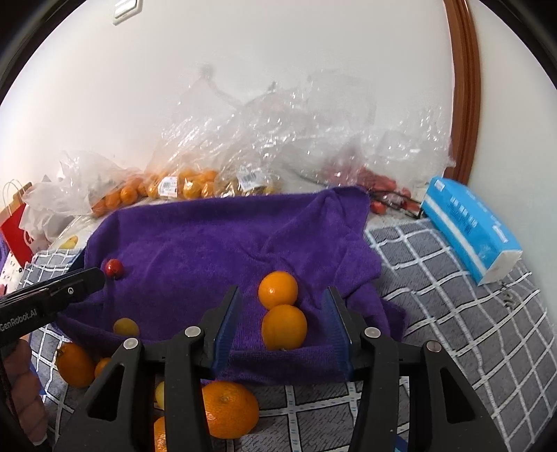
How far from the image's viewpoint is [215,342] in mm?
71

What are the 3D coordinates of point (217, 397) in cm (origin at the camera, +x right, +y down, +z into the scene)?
(-3.7, 9.1, 9.3)

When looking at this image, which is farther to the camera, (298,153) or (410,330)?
(298,153)

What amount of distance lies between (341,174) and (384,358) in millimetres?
277

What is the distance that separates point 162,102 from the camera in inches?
13.18

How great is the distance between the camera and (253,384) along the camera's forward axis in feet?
0.391

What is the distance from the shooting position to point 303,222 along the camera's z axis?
9.59 inches

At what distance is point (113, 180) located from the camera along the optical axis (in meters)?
0.311

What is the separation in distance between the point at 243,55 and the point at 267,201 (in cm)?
31.0

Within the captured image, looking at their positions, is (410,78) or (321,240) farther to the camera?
(410,78)

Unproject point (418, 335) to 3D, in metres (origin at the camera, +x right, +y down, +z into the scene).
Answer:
(0.110, 0.079, 0.134)

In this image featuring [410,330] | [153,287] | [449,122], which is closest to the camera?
[410,330]

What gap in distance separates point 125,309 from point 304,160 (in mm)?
292

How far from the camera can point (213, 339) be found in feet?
0.234

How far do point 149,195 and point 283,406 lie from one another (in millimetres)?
423

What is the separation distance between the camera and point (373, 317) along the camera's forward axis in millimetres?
127

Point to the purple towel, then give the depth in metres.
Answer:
[209, 250], 0.233 metres

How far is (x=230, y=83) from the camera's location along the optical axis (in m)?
0.329
